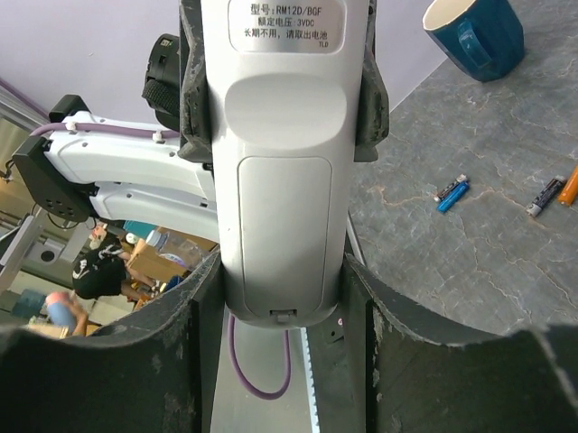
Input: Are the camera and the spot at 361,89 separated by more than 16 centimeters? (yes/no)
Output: no
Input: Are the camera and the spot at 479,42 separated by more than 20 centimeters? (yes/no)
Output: yes
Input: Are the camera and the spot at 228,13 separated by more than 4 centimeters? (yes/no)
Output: yes
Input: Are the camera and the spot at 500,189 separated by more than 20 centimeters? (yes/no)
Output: yes
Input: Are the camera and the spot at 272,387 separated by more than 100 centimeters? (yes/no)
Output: no
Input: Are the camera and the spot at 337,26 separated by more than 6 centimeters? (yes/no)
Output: yes
